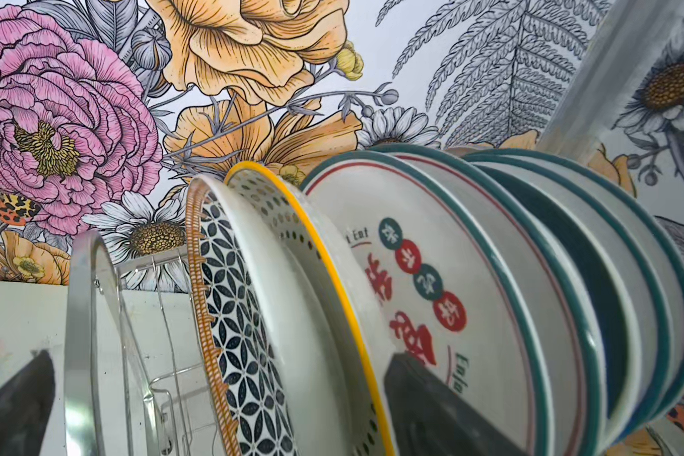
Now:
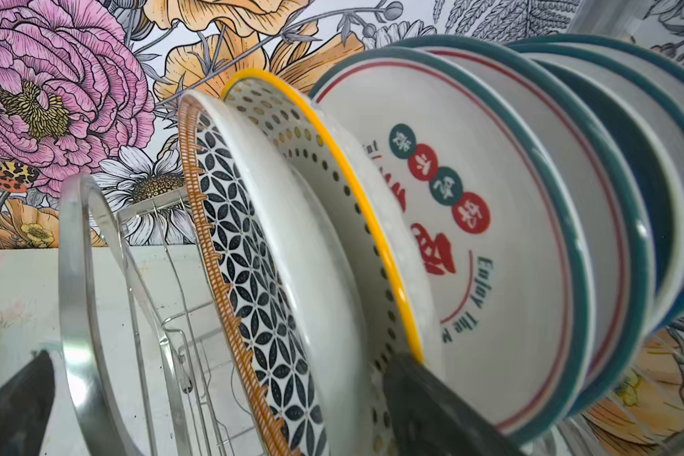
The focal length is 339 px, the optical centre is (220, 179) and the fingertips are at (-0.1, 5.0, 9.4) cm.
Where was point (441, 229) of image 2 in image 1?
[423, 321]
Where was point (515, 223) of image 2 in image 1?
[488, 328]
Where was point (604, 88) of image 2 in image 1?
[562, 206]
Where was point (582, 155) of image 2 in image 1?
[543, 275]
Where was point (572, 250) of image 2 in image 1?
[533, 361]
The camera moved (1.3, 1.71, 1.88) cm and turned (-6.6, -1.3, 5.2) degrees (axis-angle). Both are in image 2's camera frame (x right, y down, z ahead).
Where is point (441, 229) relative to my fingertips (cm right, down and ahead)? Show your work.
Same point in image 1: (423, 321)
Lens distortion: small, but non-square pixels can throw off triangulation
Estimated depth ≈ 16.5 cm
Right of the camera ≈ 10.8 cm
Down from the camera ≈ 2.2 cm
Offset = (right, down, depth) − fingertips = (10.8, 2.2, 16.5) − (-0.1, 5.0, 9.4) = (10.9, -2.8, 7.1) cm
If I closed now, would that point be between the fingertips? no
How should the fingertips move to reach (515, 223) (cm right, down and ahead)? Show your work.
Same point in image 1: (488, 328)
Lens distortion: small, but non-square pixels can throw off triangulation
Estimated depth ≈ 13.3 cm
Right of the camera = (x − centre x) × depth ÷ focal length = (515 − 220) × 13.3 ÷ 339 = 11.6 cm
Down from the camera = (y − centre y) × depth ÷ focal length = (223 − 179) × 13.3 ÷ 339 = 1.7 cm
Offset = (right, down, depth) − fingertips = (11.6, 1.7, 13.3) − (-0.1, 5.0, 9.4) = (11.7, -3.3, 3.9) cm
If I closed now, would that point be between the fingertips? no
